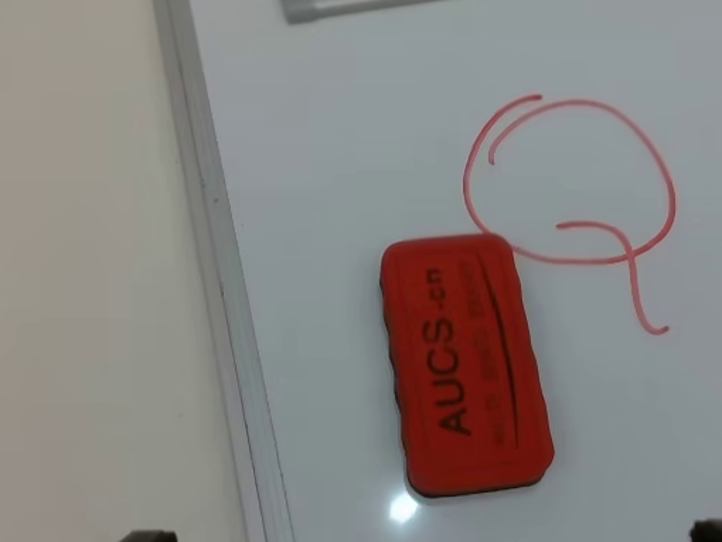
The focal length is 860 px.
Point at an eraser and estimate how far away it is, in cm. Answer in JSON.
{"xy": [463, 368], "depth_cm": 35.1}
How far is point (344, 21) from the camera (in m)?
0.438
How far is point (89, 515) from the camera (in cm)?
33.8
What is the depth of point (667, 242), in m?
0.401
